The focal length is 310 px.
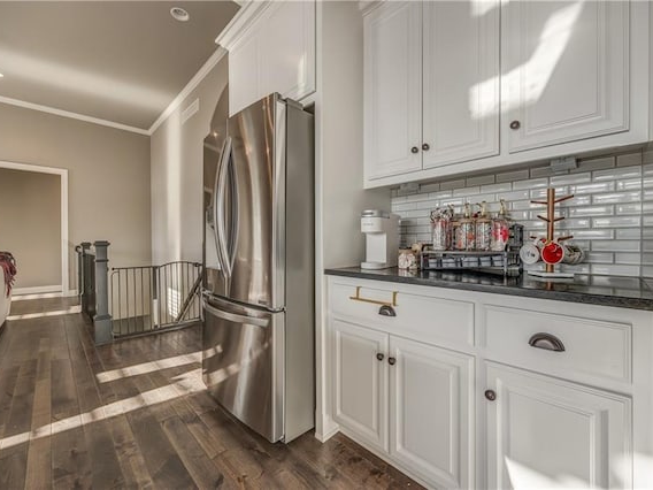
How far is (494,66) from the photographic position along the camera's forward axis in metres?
1.38

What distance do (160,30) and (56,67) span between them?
6.51 ft

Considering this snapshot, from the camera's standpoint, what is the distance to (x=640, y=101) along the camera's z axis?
3.44 feet

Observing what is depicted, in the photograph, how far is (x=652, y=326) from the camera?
0.80 meters

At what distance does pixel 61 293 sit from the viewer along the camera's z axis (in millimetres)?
5817

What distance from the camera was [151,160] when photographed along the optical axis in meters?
6.45

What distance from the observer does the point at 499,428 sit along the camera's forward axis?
3.52 feet

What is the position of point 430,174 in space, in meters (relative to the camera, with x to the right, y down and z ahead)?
(0.55, -0.37, 1.64)

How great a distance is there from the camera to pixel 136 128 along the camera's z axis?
20.6 feet

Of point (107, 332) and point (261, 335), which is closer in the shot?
point (261, 335)

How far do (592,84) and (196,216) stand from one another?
4.22 metres

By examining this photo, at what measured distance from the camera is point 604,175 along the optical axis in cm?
134

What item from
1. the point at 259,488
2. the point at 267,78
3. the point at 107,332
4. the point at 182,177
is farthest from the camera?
the point at 182,177

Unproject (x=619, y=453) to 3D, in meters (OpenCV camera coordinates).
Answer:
(0.82, 0.58, 0.85)

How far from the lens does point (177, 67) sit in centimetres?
409

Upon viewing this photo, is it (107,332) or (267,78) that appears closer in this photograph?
(267,78)

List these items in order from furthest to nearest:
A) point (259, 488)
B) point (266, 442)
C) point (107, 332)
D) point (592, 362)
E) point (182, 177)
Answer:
point (182, 177) > point (107, 332) > point (266, 442) > point (259, 488) > point (592, 362)

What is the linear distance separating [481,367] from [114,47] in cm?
483

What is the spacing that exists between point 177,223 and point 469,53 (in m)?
4.65

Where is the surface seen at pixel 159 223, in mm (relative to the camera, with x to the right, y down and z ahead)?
(-3098, -394, 5927)

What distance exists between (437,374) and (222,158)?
1.59 meters

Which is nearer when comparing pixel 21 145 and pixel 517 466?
pixel 517 466

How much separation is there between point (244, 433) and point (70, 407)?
1.20m
